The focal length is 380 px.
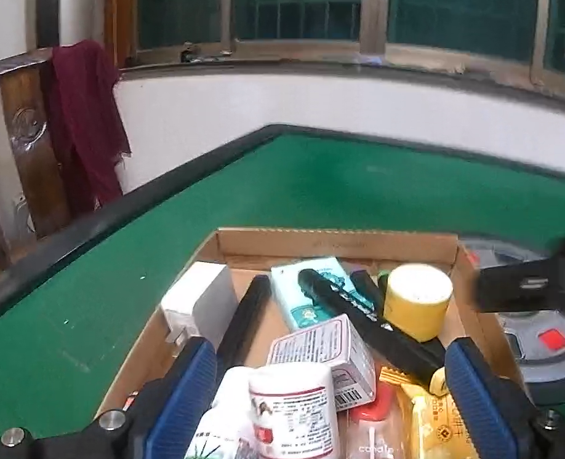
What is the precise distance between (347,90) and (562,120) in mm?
780

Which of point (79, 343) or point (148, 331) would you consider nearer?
point (148, 331)

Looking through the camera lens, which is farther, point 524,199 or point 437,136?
point 437,136

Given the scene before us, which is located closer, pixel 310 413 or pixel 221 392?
pixel 310 413

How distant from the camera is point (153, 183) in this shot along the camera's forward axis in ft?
1.657

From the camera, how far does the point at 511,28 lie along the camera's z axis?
3.438 feet

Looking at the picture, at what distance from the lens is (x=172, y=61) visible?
5.164 feet

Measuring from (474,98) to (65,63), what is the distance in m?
1.259

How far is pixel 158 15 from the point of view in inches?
61.93

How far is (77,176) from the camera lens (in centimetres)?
97.4

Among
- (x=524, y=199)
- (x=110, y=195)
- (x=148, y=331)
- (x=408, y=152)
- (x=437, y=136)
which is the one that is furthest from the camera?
(x=437, y=136)

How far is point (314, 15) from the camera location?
1.403m

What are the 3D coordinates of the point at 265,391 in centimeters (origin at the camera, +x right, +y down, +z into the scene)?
(-0.8, 6.3, 13.8)

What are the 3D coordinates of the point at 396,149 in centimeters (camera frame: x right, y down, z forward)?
(20.0, -14.3, 63.9)

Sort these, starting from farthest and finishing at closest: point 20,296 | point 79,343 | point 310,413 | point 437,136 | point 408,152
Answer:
point 437,136 > point 408,152 > point 20,296 > point 79,343 > point 310,413

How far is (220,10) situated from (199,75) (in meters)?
0.311

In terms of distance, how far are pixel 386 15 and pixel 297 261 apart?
1.290 metres

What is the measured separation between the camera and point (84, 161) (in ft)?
3.087

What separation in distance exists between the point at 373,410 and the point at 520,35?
1426mm

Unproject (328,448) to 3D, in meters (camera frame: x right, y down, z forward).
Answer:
(0.016, 0.089, 0.135)

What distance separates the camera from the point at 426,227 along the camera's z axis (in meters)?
0.385

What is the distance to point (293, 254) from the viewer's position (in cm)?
30.6

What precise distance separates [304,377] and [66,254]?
0.307 metres
